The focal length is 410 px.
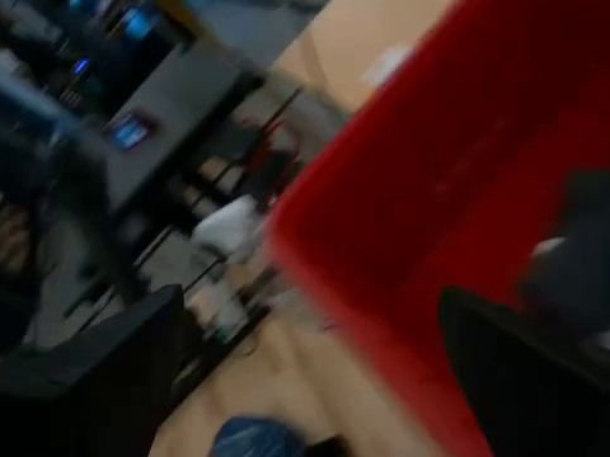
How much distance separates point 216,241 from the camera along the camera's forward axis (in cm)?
44.2

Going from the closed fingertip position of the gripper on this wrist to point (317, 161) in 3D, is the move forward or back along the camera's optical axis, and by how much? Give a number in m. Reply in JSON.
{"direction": "forward", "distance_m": 0.284}

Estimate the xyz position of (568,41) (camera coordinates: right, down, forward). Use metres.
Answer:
(0.275, -0.196, 0.448)

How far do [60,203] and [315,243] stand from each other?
371mm

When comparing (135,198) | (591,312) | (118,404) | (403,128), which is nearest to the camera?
(118,404)

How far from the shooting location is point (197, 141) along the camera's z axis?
35.17 inches

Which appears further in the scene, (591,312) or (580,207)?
(580,207)

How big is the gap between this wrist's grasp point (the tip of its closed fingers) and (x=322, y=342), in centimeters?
49.6

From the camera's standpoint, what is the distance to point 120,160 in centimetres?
104.3

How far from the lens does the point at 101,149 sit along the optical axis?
117.7cm

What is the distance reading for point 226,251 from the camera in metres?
0.46

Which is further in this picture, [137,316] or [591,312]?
[591,312]

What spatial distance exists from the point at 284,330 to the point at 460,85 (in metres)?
0.42

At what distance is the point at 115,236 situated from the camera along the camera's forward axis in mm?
580

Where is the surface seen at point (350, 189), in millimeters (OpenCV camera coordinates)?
(43, -38, 407)

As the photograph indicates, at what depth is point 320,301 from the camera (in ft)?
1.01

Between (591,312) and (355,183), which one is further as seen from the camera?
(355,183)

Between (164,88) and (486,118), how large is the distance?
0.93 metres

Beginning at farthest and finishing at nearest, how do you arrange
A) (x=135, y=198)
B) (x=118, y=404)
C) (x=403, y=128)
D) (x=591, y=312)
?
(x=135, y=198) → (x=403, y=128) → (x=591, y=312) → (x=118, y=404)

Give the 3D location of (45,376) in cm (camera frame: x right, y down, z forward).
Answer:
(-3.9, 2.2, 5.8)

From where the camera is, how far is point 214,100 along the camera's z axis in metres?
0.88

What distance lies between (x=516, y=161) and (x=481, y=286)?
0.519 feet

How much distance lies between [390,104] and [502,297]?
0.23 m

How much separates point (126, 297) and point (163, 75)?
833 mm

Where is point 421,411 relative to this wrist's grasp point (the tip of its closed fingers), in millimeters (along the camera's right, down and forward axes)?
(60, 81, 119)

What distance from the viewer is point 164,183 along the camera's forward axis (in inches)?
35.95

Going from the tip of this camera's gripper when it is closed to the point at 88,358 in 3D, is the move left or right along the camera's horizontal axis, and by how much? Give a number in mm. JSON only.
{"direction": "left", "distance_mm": 37}
